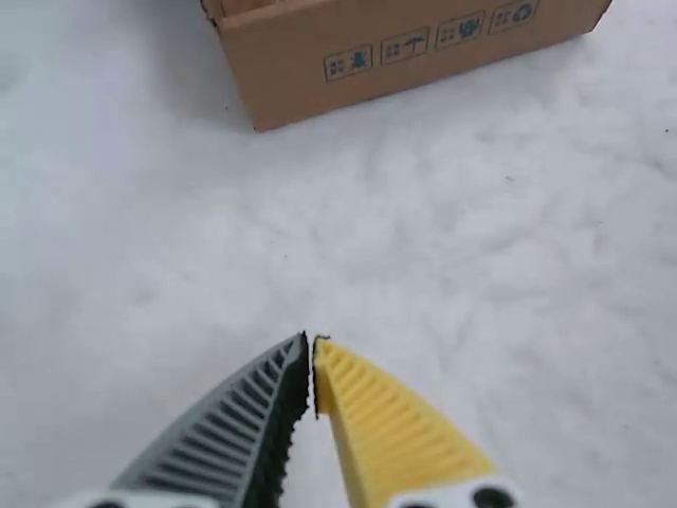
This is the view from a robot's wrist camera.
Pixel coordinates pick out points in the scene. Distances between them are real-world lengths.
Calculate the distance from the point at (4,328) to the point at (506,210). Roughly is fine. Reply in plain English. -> The 3D distance between the point at (4,328) and the point at (506,210) comes to 0.21m.
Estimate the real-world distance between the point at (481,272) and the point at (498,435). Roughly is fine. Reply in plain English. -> The 3D distance between the point at (481,272) and the point at (498,435) comes to 0.06m.
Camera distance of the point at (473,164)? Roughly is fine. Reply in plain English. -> The estimated depth of the point at (473,164) from the camera is 0.19m.
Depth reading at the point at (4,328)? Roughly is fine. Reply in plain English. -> Judging by eye, the point at (4,328) is 0.20m from the camera.
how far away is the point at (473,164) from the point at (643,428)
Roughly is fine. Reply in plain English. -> Measured point to point, the point at (643,428) and the point at (473,164) are 0.11m apart.
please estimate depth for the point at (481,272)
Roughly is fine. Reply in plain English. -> The range from the camera to the point at (481,272) is 0.18m.
